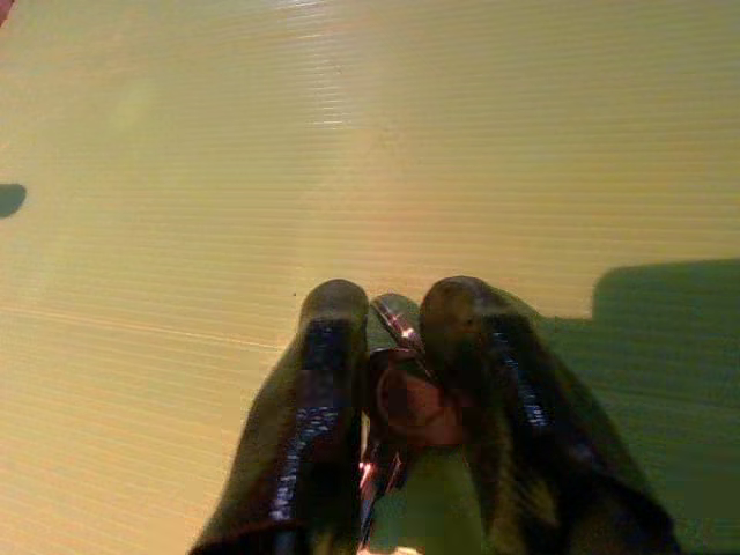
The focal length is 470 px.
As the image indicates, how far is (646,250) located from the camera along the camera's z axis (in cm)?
10.1

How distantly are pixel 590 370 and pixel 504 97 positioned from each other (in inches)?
2.95

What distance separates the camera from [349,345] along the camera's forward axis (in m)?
0.073

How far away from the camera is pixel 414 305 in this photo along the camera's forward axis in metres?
0.112

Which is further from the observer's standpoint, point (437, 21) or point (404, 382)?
point (437, 21)

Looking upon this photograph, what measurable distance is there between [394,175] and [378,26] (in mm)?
61

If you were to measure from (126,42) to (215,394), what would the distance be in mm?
173

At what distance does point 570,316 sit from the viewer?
101 millimetres

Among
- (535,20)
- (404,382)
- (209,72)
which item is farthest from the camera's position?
(209,72)

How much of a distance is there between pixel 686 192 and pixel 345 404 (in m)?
0.090

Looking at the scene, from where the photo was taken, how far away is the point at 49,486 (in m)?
0.128

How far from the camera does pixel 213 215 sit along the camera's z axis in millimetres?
148

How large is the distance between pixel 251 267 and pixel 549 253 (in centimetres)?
8.0

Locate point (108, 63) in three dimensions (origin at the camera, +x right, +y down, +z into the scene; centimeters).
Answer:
(-11.7, -9.4, 20.5)

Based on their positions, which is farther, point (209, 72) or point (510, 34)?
point (209, 72)

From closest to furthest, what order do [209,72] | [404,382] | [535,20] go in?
[404,382] → [535,20] → [209,72]

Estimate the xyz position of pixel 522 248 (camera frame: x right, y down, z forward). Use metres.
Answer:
(0.035, -0.006, 0.109)

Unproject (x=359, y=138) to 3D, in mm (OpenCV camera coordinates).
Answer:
(-4, -41, 140)

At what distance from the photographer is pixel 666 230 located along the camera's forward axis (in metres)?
0.101

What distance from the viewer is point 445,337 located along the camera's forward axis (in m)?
0.088

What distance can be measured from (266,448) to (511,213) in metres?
0.080

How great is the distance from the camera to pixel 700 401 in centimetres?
8.7
